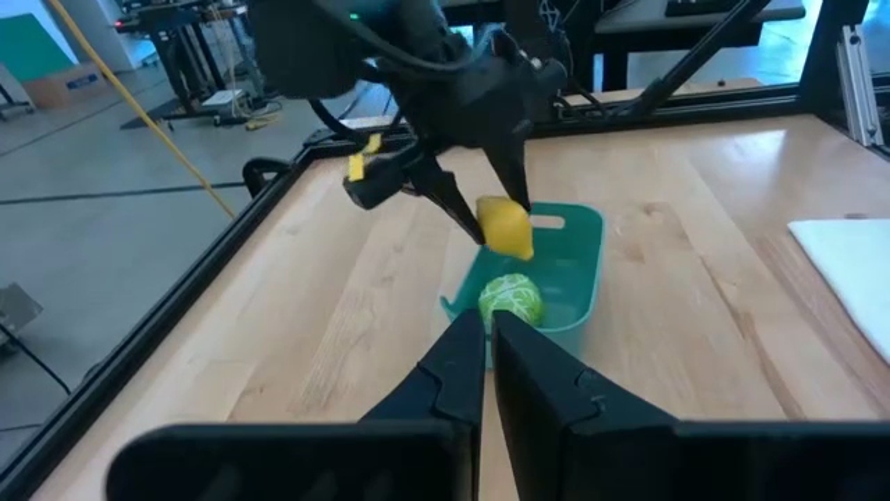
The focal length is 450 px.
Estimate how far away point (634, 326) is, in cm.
34.5
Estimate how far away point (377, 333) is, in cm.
38.0
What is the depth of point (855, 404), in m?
0.268
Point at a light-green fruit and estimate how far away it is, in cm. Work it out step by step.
Pixel: (511, 292)
Endpoints: (479, 300), (541, 300)
Span in pixels = 541 − 479 = 62 px
Physical span ≈ 4.6 cm
Depth = focal length × physical span ÷ span in pixels = 450 × 4.6 ÷ 62 = 33.4 cm
